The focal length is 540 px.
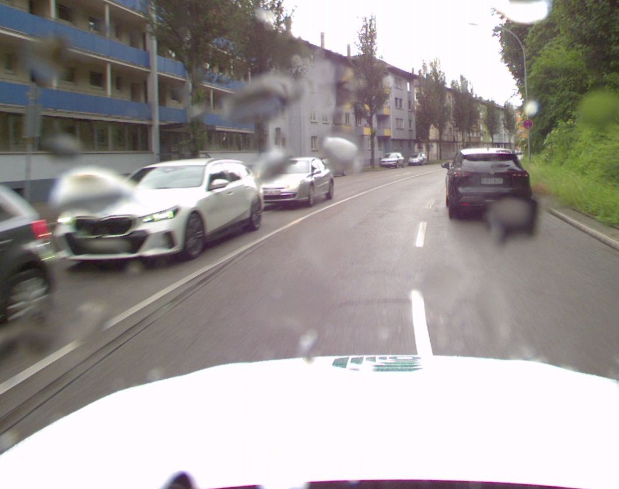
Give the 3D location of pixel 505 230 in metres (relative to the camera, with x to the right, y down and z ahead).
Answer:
(3.99, -0.29, 10.69)

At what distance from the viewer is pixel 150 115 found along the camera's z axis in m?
27.9

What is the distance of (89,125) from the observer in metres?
25.7

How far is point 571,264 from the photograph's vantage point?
23.7 ft

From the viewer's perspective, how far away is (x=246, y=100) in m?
42.2

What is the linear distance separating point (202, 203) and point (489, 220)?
6013 mm

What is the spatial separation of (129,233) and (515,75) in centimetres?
5925

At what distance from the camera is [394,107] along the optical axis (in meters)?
68.4

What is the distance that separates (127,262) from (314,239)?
319 centimetres

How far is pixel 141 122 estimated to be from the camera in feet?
89.3

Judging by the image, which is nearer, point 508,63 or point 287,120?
point 287,120

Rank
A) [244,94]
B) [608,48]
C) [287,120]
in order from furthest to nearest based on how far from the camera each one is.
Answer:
[287,120], [244,94], [608,48]

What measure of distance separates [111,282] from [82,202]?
1.30 meters

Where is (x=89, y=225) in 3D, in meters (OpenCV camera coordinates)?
(-2.97, -0.31, 7.90)

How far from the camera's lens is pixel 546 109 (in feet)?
112

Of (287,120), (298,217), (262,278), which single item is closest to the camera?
(262,278)

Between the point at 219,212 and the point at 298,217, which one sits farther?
the point at 298,217

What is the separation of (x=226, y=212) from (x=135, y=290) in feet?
10.1

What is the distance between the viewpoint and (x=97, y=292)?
7.81 metres

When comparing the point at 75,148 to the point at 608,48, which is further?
the point at 75,148

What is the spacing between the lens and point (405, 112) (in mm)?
72362

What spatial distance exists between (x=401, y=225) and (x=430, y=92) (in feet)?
202

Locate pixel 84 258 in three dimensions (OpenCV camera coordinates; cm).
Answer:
(-299, 13, 791)
